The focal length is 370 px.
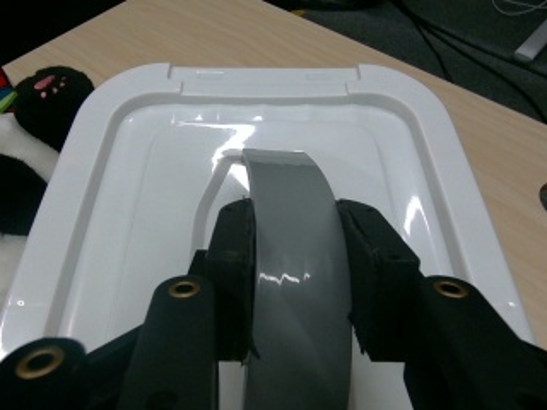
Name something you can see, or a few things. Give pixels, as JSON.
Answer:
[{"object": "grey handle", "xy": [296, 231]}]

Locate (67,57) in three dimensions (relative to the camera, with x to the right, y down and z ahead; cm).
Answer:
(-23.7, -17.1, 41.9)

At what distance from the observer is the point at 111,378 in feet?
0.211

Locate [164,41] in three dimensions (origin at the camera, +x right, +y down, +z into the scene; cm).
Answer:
(-12.9, -19.4, 43.7)

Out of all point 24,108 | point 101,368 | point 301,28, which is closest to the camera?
point 101,368

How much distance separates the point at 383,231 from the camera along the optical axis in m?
0.088

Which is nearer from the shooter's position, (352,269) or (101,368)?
(101,368)

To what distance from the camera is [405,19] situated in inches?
63.10

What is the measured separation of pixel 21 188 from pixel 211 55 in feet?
0.925

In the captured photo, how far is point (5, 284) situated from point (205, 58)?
0.323 m

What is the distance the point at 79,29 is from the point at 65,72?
27.9cm

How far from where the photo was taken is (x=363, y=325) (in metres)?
0.082

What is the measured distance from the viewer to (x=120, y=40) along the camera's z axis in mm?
439

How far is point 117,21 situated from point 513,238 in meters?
0.494

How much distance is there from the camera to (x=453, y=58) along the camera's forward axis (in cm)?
145.6

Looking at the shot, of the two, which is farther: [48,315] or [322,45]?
[322,45]

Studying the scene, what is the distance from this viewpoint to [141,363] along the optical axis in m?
0.053

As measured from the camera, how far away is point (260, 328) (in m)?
0.084
